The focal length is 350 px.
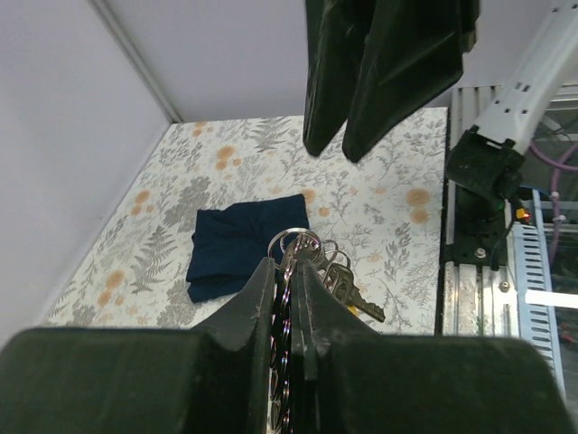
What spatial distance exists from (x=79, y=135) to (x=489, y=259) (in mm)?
822

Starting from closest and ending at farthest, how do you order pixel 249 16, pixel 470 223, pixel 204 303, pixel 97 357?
pixel 97 357 → pixel 470 223 → pixel 204 303 → pixel 249 16

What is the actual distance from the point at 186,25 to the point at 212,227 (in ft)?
1.565

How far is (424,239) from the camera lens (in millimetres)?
550

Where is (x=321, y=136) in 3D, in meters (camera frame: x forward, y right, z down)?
(0.184, 0.016, -0.045)

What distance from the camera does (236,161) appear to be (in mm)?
797

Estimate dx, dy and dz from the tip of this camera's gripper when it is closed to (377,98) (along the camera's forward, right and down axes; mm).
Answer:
(11, 43, -75)

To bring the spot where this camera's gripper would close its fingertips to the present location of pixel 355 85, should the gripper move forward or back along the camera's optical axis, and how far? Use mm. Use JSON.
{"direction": "forward", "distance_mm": 41}

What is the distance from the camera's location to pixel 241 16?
725 mm

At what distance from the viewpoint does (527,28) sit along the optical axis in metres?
0.607

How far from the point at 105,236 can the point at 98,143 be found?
0.216 meters

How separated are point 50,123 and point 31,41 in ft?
0.491

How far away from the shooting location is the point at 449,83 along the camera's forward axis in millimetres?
176

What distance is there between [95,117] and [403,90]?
2.662 ft

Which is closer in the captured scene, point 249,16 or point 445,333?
point 445,333

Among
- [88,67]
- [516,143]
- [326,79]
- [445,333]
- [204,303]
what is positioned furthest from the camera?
[88,67]

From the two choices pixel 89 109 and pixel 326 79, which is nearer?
pixel 326 79

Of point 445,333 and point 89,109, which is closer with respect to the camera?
point 445,333

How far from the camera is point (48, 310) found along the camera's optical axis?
0.695m

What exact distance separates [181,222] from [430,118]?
547mm

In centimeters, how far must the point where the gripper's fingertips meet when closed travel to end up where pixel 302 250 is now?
2.6

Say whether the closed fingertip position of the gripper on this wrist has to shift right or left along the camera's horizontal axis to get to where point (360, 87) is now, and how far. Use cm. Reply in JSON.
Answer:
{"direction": "right", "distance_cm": 3.5}

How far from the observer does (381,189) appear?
2.069ft

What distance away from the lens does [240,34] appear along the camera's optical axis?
76.0 cm

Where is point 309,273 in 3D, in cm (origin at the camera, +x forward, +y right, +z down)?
(12.1, 0.6, 1.8)

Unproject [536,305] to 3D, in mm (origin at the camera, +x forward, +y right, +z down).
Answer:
(449, 317, 108)

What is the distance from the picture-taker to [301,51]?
2.472ft
